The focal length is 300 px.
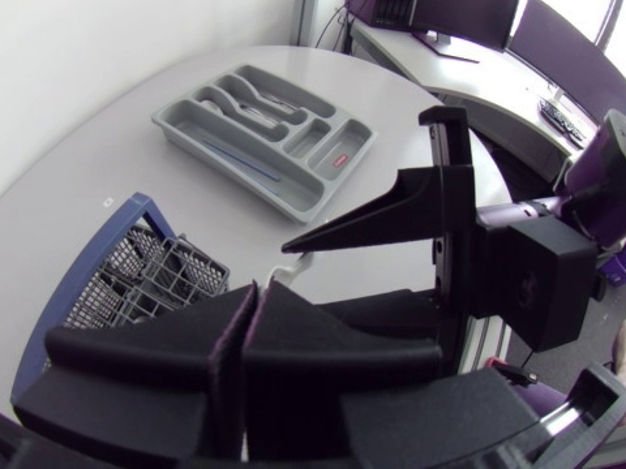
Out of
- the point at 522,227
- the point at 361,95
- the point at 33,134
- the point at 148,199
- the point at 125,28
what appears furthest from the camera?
the point at 361,95

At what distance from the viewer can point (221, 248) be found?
0.420 metres

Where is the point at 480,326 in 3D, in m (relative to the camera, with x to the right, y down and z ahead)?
(0.259, 0.142, 0.386)

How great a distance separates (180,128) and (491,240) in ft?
1.891

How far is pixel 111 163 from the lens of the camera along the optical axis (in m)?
0.459

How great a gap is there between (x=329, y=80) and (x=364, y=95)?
0.347ft

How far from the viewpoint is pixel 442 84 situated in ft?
2.824

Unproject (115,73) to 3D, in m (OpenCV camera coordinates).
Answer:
(-0.472, -0.392, 0.522)

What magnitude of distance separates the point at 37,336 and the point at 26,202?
1.540ft

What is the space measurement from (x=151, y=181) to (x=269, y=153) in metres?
0.215

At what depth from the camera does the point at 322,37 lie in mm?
1203

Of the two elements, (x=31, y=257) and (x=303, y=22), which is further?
(x=303, y=22)

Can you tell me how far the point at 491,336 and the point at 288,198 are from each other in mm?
402

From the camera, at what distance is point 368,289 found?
16.90 inches

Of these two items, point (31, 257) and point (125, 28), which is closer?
point (31, 257)

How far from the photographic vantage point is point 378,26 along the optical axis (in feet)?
3.469

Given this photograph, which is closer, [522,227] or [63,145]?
[522,227]

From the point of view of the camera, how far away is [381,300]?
6.33 inches

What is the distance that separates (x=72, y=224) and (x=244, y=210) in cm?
30.8

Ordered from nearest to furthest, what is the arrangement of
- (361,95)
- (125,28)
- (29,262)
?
(29,262) < (125,28) < (361,95)

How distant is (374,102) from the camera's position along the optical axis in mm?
697

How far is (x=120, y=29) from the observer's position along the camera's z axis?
45.2cm

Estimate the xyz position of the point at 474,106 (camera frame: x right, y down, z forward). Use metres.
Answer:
(1.235, -0.910, 1.820)
